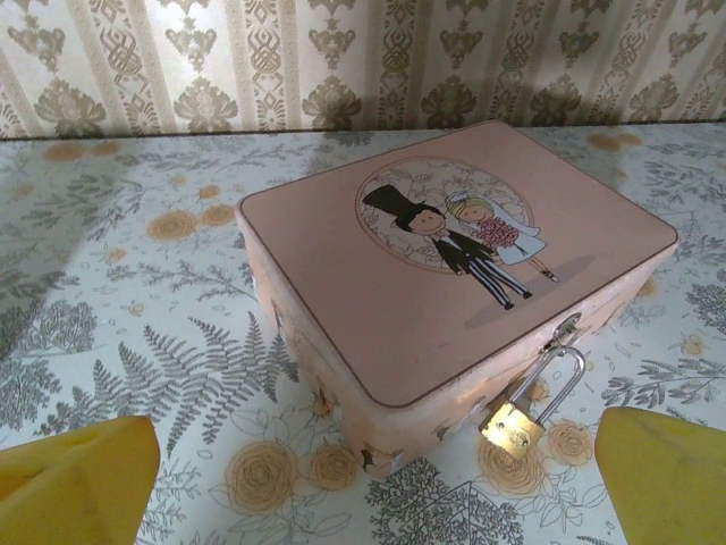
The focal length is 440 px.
**What's the depth of the table at pixel x=125, y=284 in this frame, in inches? Tell me briefly.**
The camera is 13.5 inches from the table at pixel x=125, y=284.

**What's the camera depth reading for the surface at x=233, y=130, in inches? Tell me briefly.**
The surface at x=233, y=130 sits about 20.3 inches away.

**Can you tell how far the pink box at pixel x=454, y=284 is from the camera, in inches? Tell me briefly.**
It's roughly 9.7 inches from the lens.

